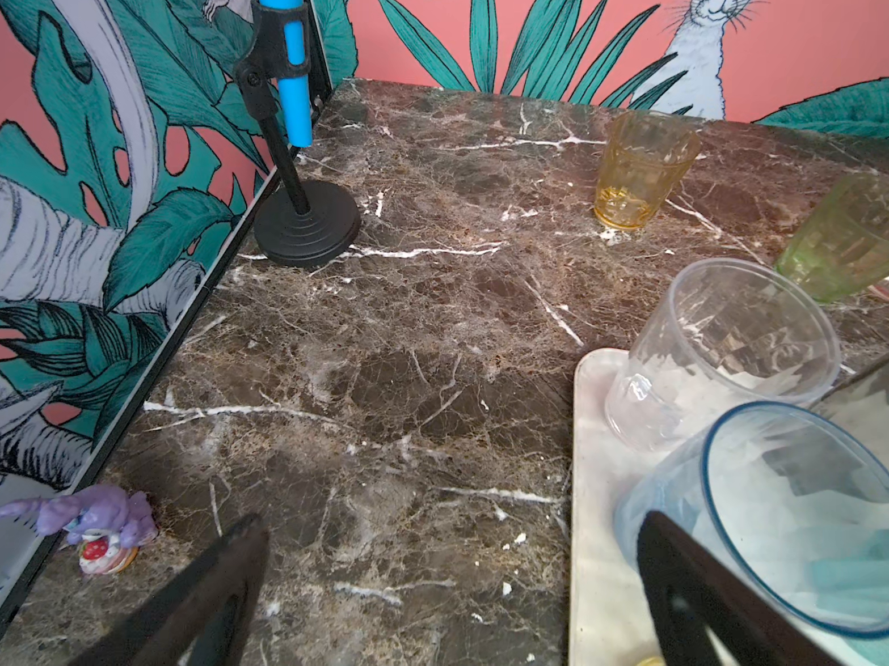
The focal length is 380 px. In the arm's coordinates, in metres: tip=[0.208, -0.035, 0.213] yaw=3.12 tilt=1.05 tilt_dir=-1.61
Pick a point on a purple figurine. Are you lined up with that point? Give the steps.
Purple figurine: pixel (109, 520)
Going straight down, the gripper lands at: (438, 567)
Gap right in the picture ≈ -0.210 m
Gap up in the picture ≈ 0.024 m
Picture right, in the arm's axes = (cos(yaw), sin(yaw)) = (cos(3.12), sin(3.12)) = (-1.000, 0.022)
Picture up, in the arm's axes = (-sin(yaw), cos(yaw)) = (-0.022, -1.000)
Move = gap right · picture right + gap up · picture up = -0.210 · (-1.000, 0.022) + 0.024 · (-0.022, -1.000) = (0.209, -0.029) m
New position = tip + move = (0.208, -0.035) + (0.209, -0.029) = (0.417, -0.064) m
Distance to move = √(0.209² + (-0.029)²) = 0.211 m
Lined up (within 0.02 m)? 0.211 ≥ 0.02, so no
